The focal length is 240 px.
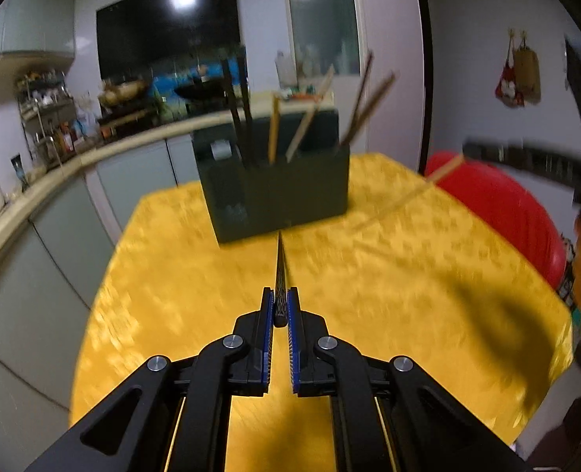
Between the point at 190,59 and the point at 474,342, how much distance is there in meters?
1.672

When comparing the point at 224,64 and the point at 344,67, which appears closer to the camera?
the point at 224,64

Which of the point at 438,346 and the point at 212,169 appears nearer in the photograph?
the point at 438,346

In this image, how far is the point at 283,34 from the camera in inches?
45.04

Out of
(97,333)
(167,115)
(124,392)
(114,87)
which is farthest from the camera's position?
(167,115)

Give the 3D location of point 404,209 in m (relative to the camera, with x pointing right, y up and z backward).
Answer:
(0.205, 0.047, -0.399)

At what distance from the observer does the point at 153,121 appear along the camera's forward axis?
905mm

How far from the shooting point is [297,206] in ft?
1.142

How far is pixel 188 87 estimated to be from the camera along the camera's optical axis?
885 mm

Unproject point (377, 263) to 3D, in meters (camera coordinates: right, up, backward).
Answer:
(0.113, -0.035, -0.298)

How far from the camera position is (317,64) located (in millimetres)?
1020

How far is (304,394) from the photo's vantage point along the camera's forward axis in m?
0.062

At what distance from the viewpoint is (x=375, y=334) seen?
21.7cm

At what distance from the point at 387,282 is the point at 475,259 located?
161 mm

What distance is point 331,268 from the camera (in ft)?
0.976

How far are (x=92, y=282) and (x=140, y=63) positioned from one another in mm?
1171

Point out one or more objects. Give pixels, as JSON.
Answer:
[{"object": "dark chopstick", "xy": [281, 269]}]

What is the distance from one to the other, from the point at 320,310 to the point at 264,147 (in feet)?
0.744
